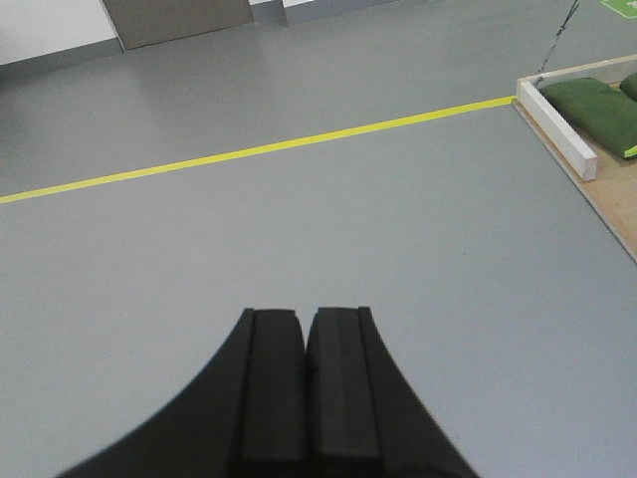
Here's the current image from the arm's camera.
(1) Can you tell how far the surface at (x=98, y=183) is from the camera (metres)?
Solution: 1.988 m or so.
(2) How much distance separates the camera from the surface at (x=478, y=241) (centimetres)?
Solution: 126.9 cm, roughly.
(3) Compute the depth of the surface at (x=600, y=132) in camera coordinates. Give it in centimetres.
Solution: Approximately 137.9 cm.
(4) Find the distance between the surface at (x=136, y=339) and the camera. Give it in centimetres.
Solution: Roughly 128.3 cm from the viewpoint.
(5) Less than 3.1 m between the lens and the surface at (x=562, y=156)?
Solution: yes
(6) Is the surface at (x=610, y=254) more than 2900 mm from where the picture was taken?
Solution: no
